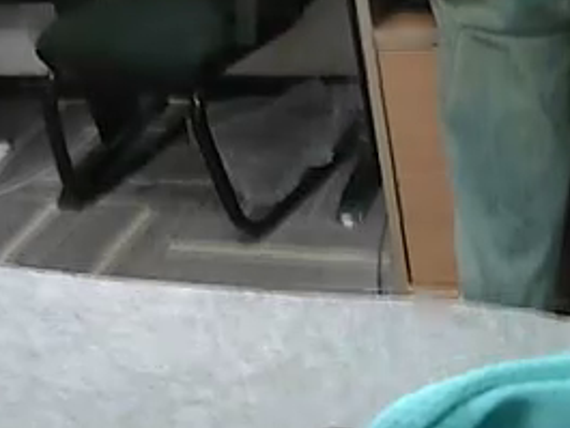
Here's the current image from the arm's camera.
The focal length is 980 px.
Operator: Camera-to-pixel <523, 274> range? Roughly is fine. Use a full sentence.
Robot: Pixel <523, 274> appears at a camera distance of 107 cm.
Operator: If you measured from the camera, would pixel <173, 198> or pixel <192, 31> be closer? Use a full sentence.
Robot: Pixel <173, 198> and pixel <192, 31> differ in depth, and the closer of them is pixel <192, 31>.
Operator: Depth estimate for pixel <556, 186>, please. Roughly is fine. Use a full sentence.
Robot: Pixel <556, 186> sits 101 cm from the camera.
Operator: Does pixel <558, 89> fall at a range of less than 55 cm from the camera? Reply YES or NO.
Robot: NO
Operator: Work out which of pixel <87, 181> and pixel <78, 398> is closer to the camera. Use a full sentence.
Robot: The nearer to the camera, of pixel <87, 181> and pixel <78, 398>, is pixel <78, 398>.
